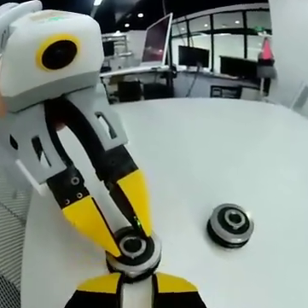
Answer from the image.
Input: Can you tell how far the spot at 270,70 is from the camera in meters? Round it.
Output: Around 1.79 m.
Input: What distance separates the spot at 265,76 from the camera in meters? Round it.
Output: It's about 1.86 m away.
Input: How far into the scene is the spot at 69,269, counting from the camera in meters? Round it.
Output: It's 0.11 m away.
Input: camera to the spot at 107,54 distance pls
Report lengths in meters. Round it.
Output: 3.03 m, roughly.
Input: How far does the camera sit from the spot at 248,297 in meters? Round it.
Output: The spot at 248,297 sits about 0.09 m away.
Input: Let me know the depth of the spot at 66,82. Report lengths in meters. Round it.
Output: Roughly 0.09 m.
